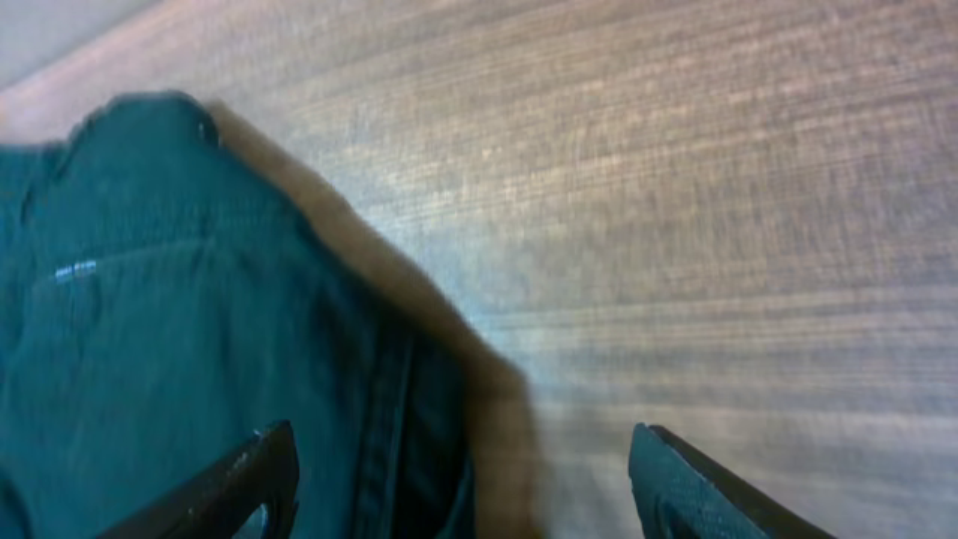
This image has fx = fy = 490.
Are my finger tips less than 20 cm off from the deep blue garment at (195, 328)? Reply YES or NO. Answer: YES
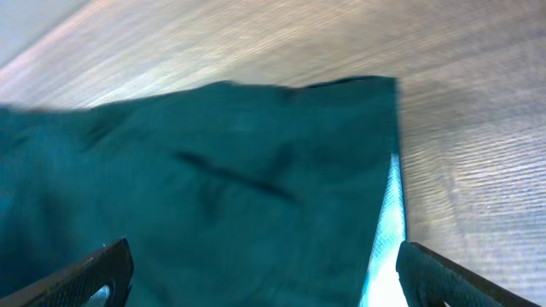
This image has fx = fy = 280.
Are my finger tips less than 30 cm off from the deep blue garment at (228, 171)? Reply YES or NO. Answer: YES
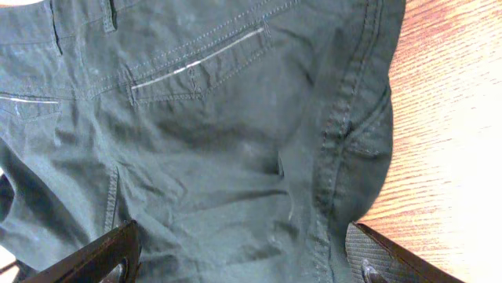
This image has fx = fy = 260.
Are my finger tips less than 30 cm off from the deep blue garment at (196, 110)? Reply YES or NO. Answer: YES
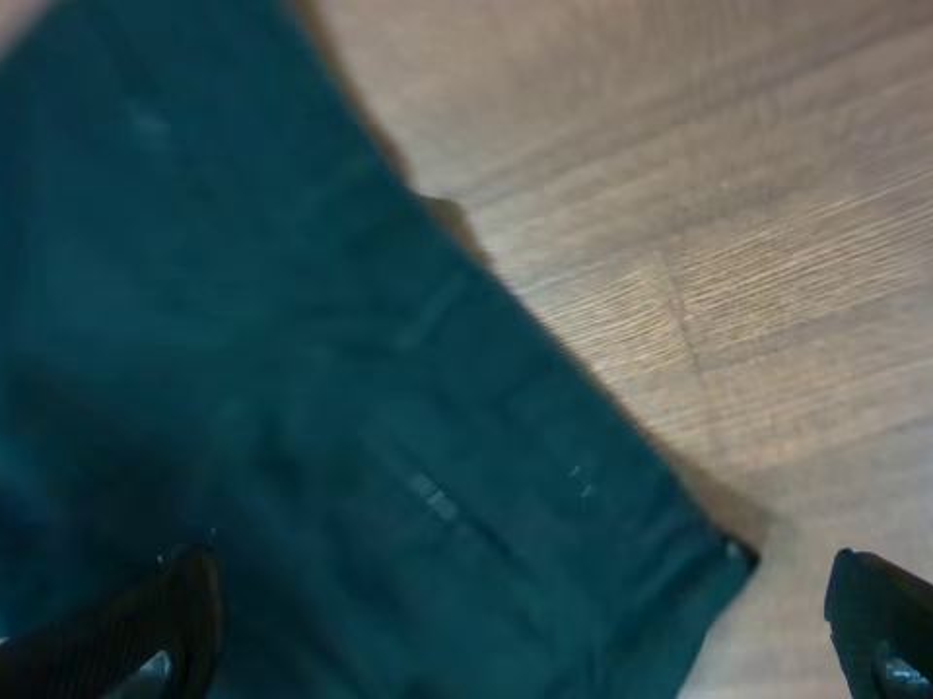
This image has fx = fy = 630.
Are my finger tips less than 12 cm off from the deep blue garment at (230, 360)? Reply YES or NO. Answer: NO
